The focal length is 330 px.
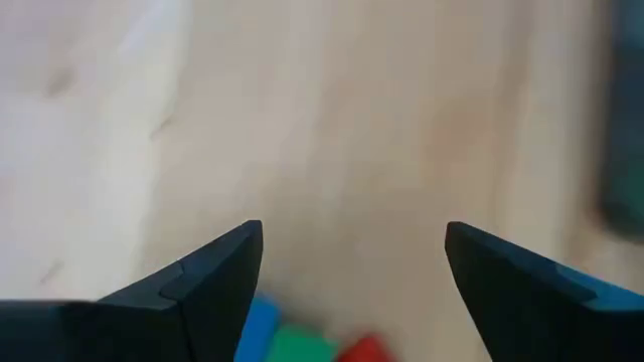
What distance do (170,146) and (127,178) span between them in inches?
1.02

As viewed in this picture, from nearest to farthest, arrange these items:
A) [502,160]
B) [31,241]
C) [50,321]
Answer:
[50,321], [31,241], [502,160]

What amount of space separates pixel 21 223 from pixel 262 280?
0.379 ft

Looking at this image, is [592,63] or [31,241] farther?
[592,63]

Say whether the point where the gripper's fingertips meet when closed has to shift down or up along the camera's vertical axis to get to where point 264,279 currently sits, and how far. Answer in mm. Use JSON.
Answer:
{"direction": "down", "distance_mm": 30}

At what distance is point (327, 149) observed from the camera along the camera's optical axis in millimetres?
180

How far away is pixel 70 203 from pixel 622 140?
31.5cm

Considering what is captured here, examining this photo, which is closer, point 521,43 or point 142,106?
point 142,106

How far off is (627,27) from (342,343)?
0.859 ft

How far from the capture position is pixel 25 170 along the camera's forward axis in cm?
15.3

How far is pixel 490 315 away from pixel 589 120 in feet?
0.648

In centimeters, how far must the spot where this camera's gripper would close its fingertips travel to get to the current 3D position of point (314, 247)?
6.9

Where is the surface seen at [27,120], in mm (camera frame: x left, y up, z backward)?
(142, 31, -155)

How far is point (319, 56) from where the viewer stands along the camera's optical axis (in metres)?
0.182

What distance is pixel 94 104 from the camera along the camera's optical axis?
160 mm

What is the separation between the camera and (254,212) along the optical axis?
170 millimetres

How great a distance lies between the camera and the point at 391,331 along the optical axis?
179 millimetres

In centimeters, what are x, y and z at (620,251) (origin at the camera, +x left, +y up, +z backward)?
(-19.1, -4.4, -20.9)

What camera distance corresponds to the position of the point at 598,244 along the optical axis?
20.6 cm

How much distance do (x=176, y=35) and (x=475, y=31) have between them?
17.5 cm

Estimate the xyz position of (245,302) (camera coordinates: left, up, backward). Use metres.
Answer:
(0.022, -0.033, -0.091)

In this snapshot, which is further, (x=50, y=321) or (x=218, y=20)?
(x=218, y=20)

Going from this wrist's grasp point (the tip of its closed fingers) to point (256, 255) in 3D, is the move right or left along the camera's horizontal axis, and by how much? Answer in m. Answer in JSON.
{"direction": "left", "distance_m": 0.031}

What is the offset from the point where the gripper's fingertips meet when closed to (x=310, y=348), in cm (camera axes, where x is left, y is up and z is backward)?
(1.7, -5.9, -4.4)

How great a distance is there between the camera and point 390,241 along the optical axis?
0.183 meters

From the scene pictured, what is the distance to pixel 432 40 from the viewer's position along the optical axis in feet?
0.641

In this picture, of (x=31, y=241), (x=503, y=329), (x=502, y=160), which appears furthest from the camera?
(x=502, y=160)
